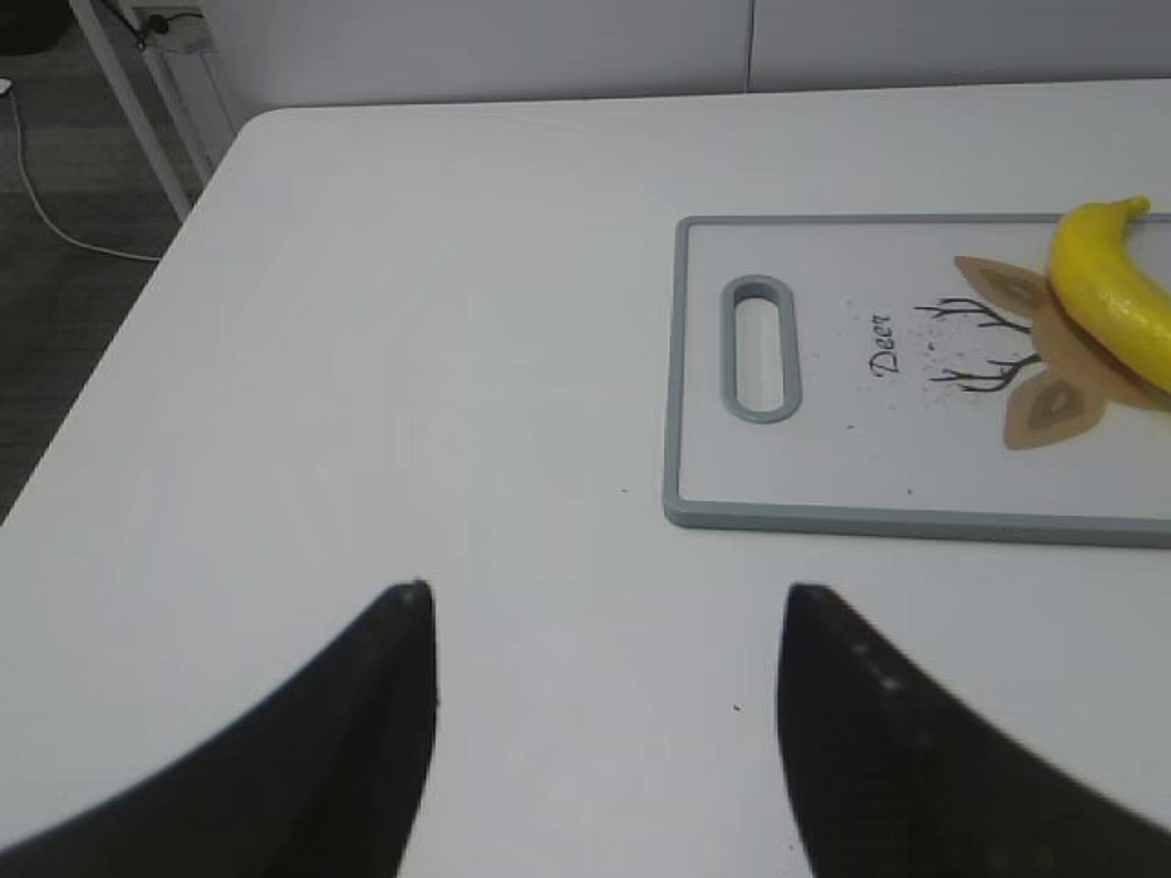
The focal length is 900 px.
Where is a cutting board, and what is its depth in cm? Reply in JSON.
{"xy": [805, 476], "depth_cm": 42.3}
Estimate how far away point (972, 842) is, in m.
0.07
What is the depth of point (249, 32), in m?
0.67
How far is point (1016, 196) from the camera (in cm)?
55.9
